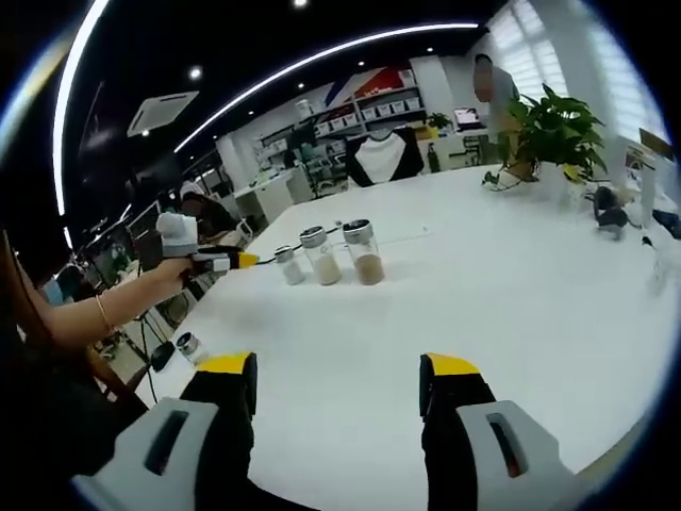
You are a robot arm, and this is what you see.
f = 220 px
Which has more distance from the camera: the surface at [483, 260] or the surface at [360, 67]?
the surface at [360, 67]
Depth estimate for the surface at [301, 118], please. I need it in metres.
about 4.54 m
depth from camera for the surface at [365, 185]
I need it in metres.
about 1.22 m
